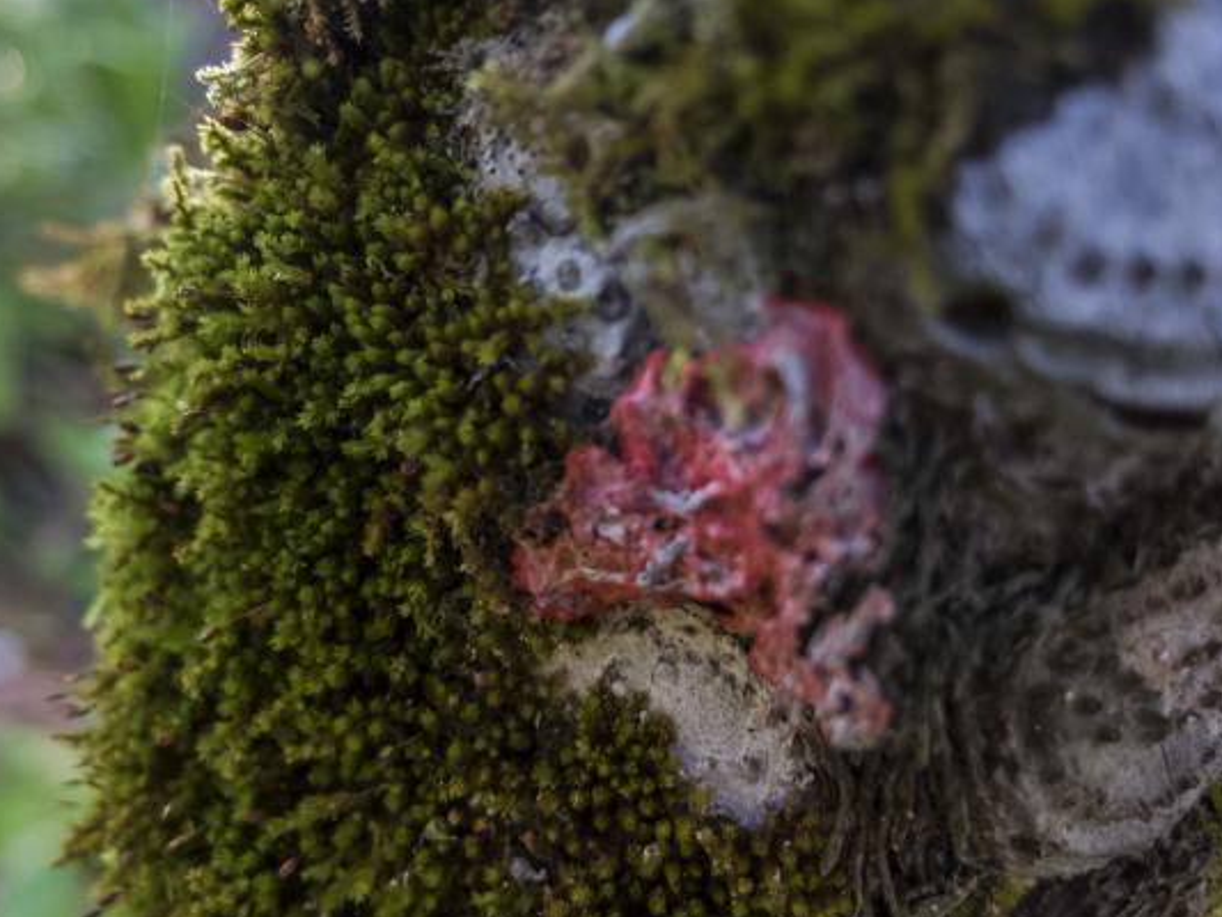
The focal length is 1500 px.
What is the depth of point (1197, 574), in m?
0.11
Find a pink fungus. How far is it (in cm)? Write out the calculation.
Location: (739, 507)
Edges: (661, 351), (849, 746)
Span in the image = sqrt((849 - 661)^2 + (746 - 351)^2) = 437 px
Actual span: about 2.9 cm
Distance = focal length * actual span / span in the image = 1500 * 2.9 / 437 = 10.0 cm
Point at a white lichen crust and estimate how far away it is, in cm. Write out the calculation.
Location: (700, 704)
Edges: (604, 622), (801, 789)
Span in the image = sqrt((801 - 604)^2 + (789 - 622)^2) = 258 px
Actual span: about 2.1 cm
Distance = focal length * actual span / span in the image = 1500 * 2.1 / 258 = 12.2 cm
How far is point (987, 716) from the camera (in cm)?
11.3
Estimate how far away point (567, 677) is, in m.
0.12
